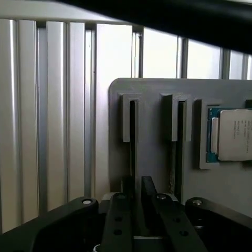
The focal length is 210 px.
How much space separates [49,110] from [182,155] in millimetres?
115

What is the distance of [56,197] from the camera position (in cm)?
18.0

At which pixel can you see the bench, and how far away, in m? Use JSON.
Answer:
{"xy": [32, 105], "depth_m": 0.174}

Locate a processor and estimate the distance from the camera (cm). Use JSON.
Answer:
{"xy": [237, 133], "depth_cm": 16.9}

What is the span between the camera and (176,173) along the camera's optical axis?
0.552ft

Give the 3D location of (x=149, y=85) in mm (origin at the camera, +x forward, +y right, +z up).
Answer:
(175, 20, 34)

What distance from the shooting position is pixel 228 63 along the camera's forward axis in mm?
190

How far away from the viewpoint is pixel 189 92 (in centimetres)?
17.8

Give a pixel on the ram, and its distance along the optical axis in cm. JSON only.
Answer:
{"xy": [133, 136], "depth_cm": 15.3}

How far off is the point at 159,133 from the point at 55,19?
0.429 feet

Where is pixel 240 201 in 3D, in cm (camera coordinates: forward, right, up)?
(19.0, 10.5, -7.0)

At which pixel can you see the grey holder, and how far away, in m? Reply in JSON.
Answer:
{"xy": [158, 89], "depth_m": 0.176}

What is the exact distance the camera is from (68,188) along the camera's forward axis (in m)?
0.18

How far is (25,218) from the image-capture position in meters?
0.18

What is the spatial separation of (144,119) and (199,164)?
0.193 ft

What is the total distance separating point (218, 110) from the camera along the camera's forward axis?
0.17 m

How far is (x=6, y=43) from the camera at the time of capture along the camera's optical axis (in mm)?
168

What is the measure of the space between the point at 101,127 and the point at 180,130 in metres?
0.07
